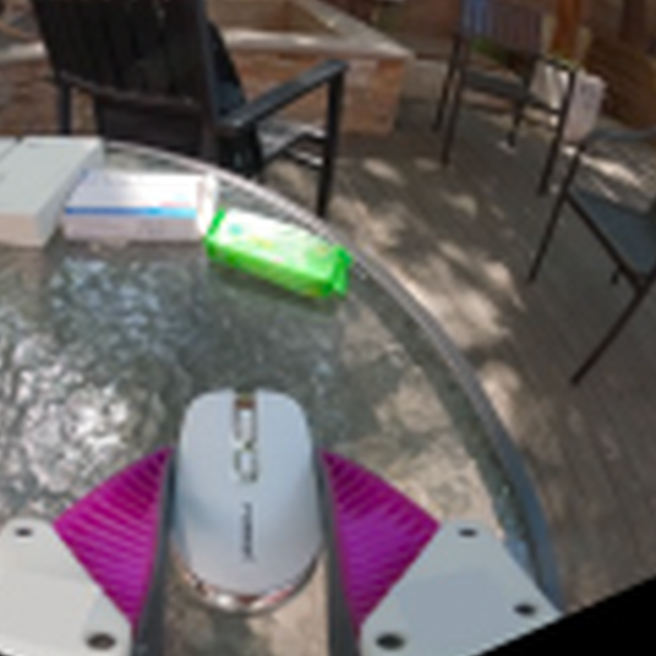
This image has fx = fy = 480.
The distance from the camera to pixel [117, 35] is 0.652 m.
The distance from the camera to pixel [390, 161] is 2.095 m.
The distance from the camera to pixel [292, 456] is 0.148 m.
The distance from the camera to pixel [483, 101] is 2.962 m.
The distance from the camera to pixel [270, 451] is 0.147 m.
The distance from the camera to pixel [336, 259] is 0.295 m.
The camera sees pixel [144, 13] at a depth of 0.596 m.
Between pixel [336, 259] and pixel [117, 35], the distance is 0.680 m.
